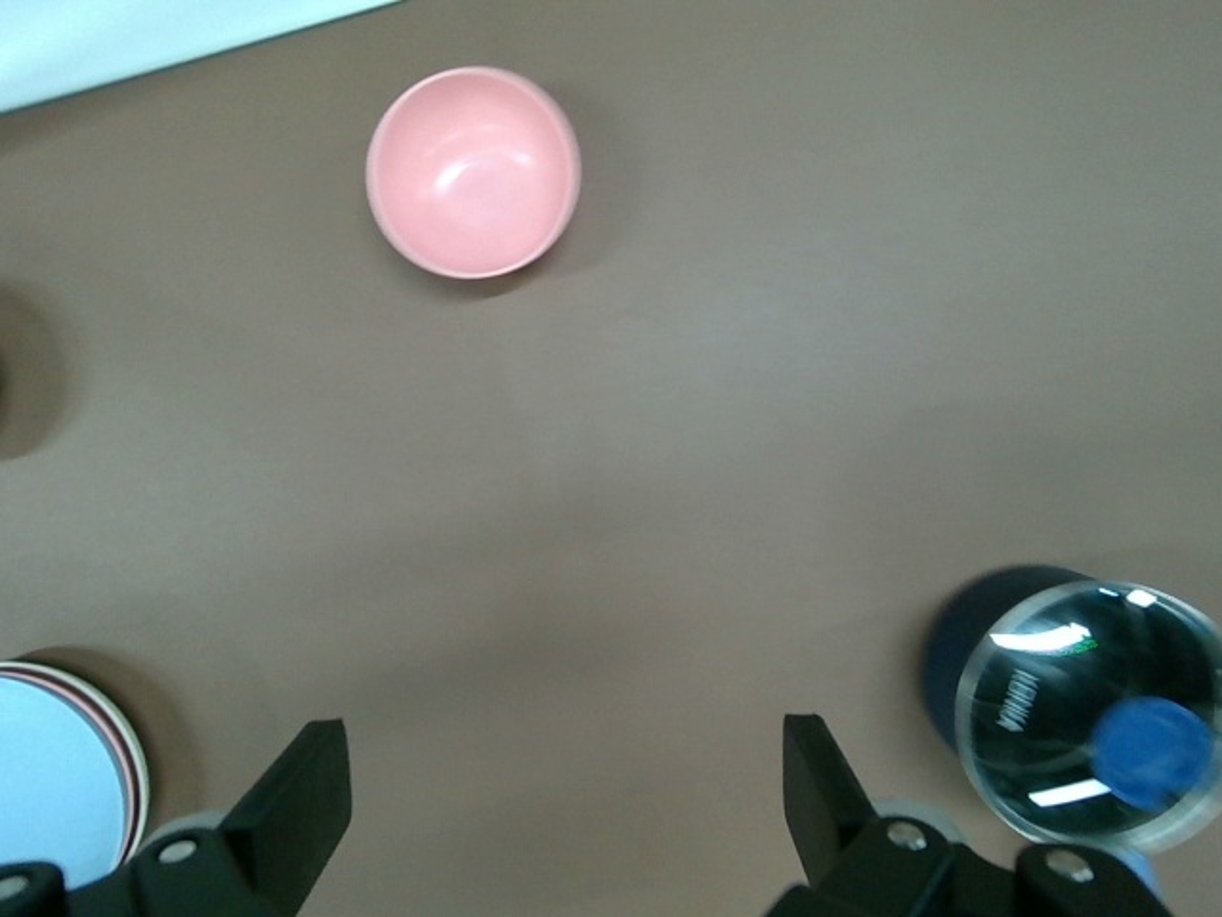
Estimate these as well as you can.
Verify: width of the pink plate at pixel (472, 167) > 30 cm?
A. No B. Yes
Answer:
A.
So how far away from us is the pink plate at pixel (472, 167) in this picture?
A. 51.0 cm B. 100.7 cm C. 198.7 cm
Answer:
A.
